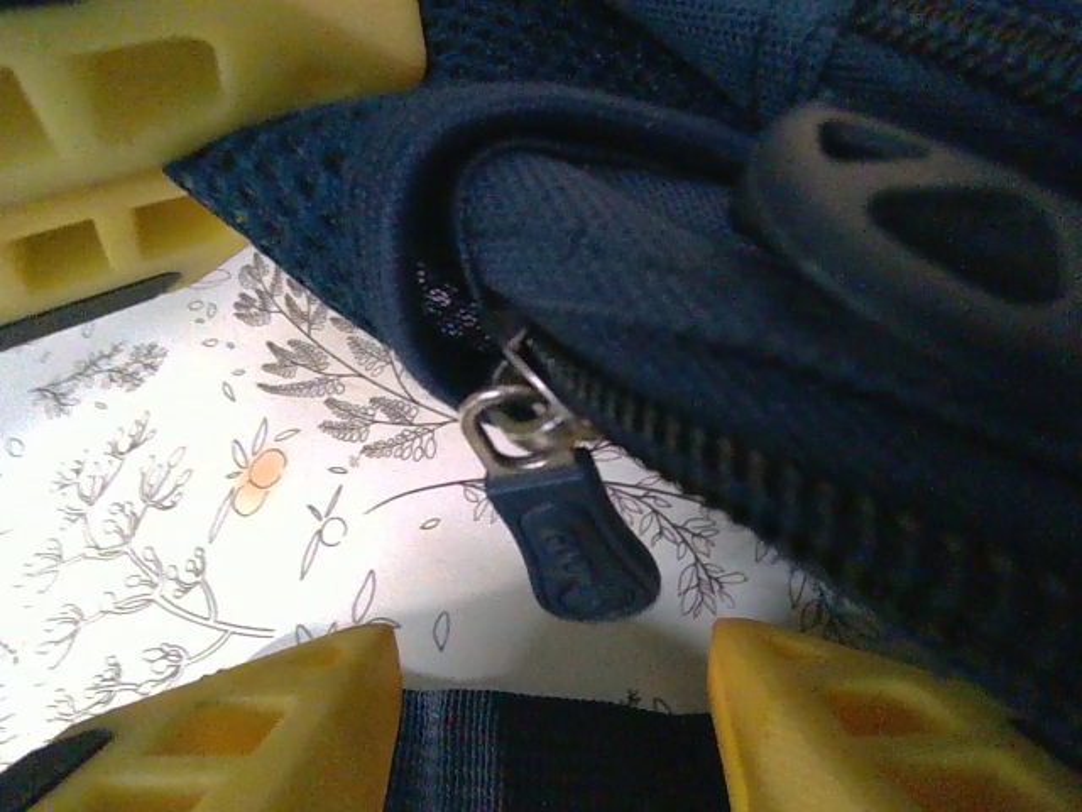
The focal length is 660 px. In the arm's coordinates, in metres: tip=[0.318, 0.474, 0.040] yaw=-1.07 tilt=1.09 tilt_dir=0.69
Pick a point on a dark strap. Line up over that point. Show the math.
Dark strap: pixel (541, 755)
Spot straight below the gripper: (592, 686)
Offset right in the image: about -0.008 m
Offset up in the image: about -0.010 m
Image right, in the arm's axes = (cos(yaw), sin(yaw)) = (cos(-1.07), sin(-1.07)) = (0.480, -0.877)
Image up, in the arm's axes = (-sin(yaw), cos(yaw)) = (0.877, 0.480)
Move = offset right * image right + offset up * image up = -0.008 * (0.480, -0.877) + (-0.010) * (0.877, 0.480) = (-0.013, 0.002) m
Target = tip + move = (0.318, 0.474) + (-0.013, 0.002) = (0.305, 0.476) m
Length of the move = sqrt((-0.013)^2 + 0.002^2) = 0.013 m
Lined up before moving (within 0.02 m)? 0.013 < 0.02, so yes
